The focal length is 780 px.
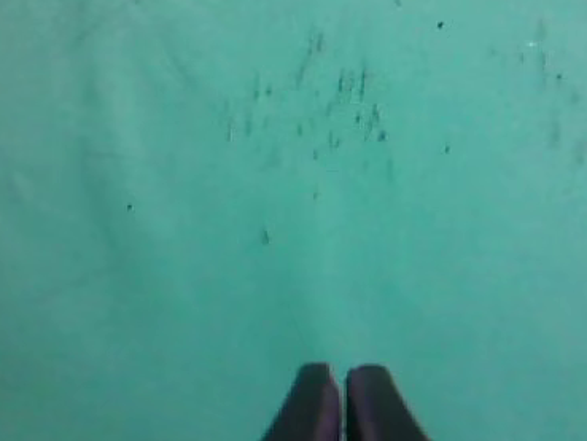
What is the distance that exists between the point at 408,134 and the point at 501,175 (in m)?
0.034

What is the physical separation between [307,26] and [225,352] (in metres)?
0.115

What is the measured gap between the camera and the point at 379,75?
26.7 cm

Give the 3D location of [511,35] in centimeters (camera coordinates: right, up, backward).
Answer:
(7.5, 6.4, -26.4)

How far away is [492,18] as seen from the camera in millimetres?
266

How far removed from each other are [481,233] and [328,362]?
0.065m

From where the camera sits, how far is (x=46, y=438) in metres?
0.259

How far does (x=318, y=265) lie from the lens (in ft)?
0.848

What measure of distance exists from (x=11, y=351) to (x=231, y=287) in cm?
7.5

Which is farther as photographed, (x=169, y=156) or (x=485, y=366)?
(x=169, y=156)

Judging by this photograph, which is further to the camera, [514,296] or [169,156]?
[169,156]

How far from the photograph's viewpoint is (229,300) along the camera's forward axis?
0.852 ft

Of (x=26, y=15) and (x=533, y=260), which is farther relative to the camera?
(x=26, y=15)

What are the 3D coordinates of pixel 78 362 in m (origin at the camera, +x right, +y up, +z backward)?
(-0.070, -0.046, -0.262)

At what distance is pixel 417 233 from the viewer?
0.257 meters

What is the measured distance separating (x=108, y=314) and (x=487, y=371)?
124mm

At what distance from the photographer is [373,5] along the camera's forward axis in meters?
0.272

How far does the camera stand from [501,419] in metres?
0.244

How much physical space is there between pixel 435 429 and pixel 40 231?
0.479ft

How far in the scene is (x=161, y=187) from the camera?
10.59 inches

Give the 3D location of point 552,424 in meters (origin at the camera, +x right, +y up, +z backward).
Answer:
(0.081, -0.063, -0.242)
